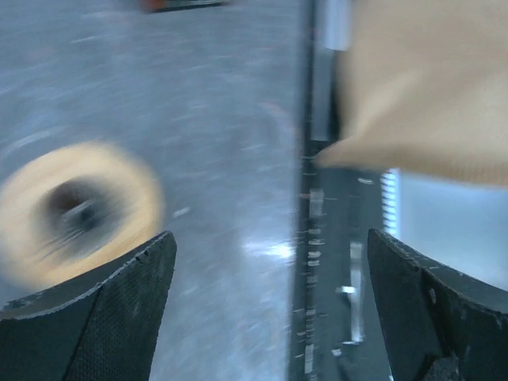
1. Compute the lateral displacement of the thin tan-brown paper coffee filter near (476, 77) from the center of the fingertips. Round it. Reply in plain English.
The lateral offset of the thin tan-brown paper coffee filter near (476, 77) from the gripper fingertips is 7 cm to the right.
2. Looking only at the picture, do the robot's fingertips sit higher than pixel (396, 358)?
Yes.
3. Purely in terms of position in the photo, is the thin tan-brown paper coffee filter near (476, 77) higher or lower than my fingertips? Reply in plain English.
The thin tan-brown paper coffee filter near (476, 77) is higher in the photo.
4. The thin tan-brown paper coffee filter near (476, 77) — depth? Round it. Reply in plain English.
The thin tan-brown paper coffee filter near (476, 77) is at a depth of 11 cm.
